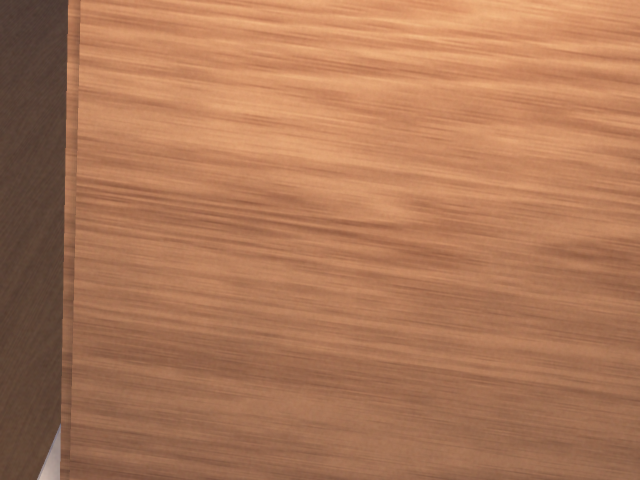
Tell me which of the surface at 50,365 and the surface at 71,431 is more distant from the lens. -> The surface at 50,365
depth from camera for the surface at 2,424
Round it. Spell it out. -> One hundred eighty-four centimetres
Find the depth of the surface at 327,416. Round it. Spell it out. -> Seventy-one centimetres
Tell me the distance from the viewpoint to the surface at 480,413. Round it. Spell it out. -> Seventy centimetres
What is the Euclidean distance between the surface at 71,431 and the surface at 2,424? Round it. Spell it out. -> One hundred eighteen centimetres
